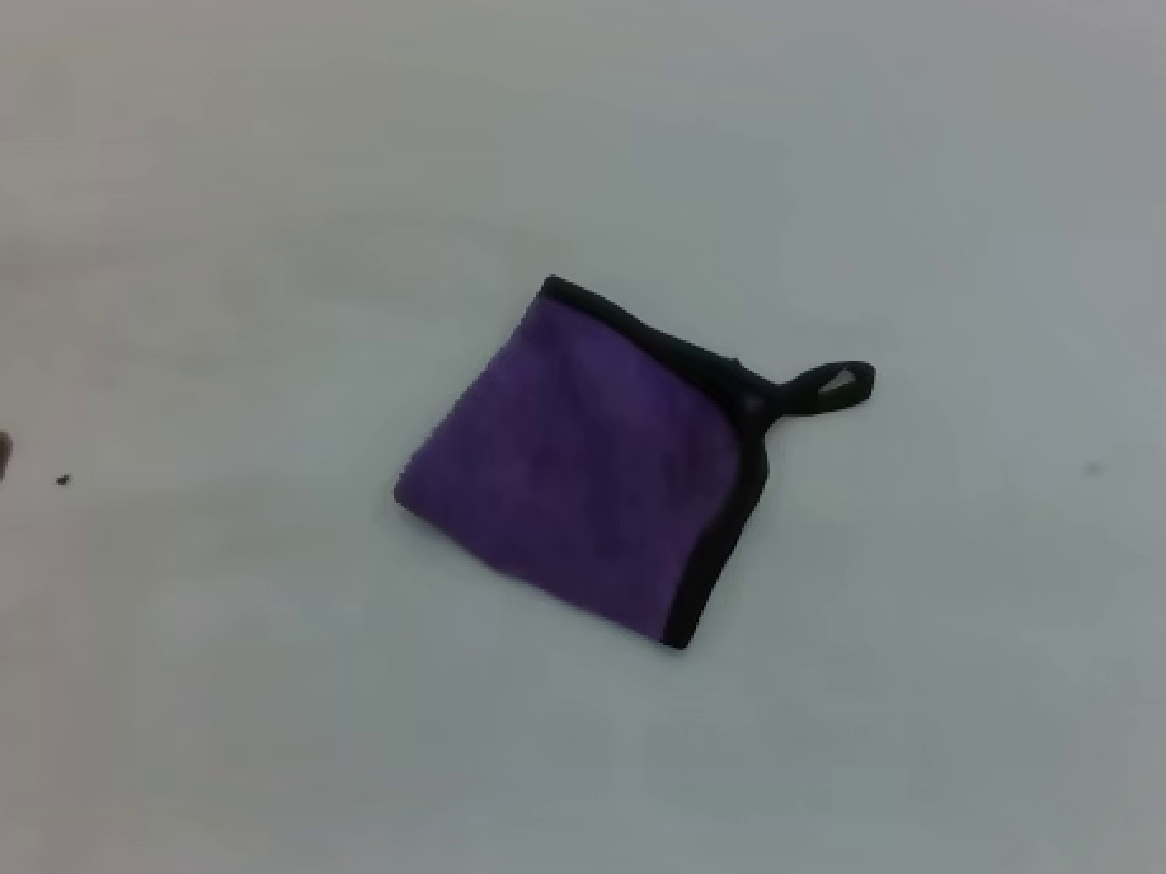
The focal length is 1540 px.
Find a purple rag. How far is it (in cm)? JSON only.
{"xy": [598, 468], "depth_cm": 55.1}
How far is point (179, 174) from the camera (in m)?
0.631
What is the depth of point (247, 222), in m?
0.619
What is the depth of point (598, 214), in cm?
62.7
